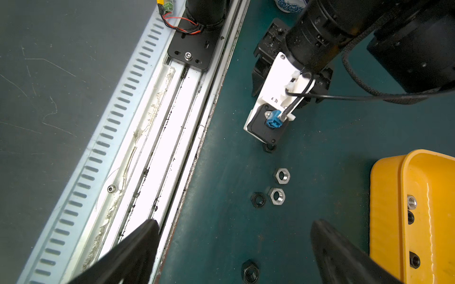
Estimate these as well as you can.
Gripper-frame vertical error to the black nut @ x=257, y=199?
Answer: 111 mm down.
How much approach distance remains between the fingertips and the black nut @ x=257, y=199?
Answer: 130 mm.
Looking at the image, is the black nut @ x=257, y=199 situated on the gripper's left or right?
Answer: Right.
